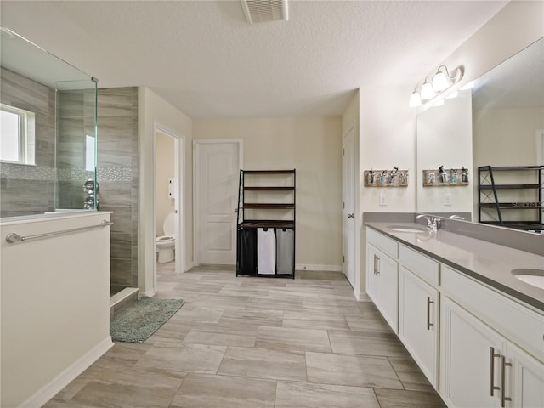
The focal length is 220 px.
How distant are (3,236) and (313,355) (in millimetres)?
1976

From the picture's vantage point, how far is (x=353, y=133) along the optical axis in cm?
286

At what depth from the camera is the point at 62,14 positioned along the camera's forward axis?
1.55m

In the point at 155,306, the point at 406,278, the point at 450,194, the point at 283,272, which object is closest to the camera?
the point at 406,278

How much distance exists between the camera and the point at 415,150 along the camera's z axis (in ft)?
8.25

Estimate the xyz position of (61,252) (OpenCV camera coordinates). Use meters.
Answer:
(-1.31, 0.30, 1.40)

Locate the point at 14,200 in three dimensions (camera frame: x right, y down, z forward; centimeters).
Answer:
(-176, -3, 154)

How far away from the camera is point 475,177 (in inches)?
66.5

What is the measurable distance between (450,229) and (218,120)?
11.3 ft

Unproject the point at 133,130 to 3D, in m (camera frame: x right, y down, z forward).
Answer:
(-1.62, -0.86, 2.62)

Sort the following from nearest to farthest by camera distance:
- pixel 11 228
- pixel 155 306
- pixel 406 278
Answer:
pixel 11 228 → pixel 406 278 → pixel 155 306

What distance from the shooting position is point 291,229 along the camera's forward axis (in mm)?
3307

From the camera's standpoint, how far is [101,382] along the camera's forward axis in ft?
4.70

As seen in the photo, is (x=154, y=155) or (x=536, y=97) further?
(x=154, y=155)

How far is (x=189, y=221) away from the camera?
370 centimetres

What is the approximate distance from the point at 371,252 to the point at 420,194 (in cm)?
83

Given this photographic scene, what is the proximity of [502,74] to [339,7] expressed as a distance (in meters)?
1.18

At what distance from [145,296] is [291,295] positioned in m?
1.72

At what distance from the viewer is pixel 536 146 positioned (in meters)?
1.26

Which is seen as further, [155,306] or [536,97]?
[155,306]

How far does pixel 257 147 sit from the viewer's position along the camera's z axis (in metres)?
3.71

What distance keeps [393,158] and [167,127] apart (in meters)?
2.89
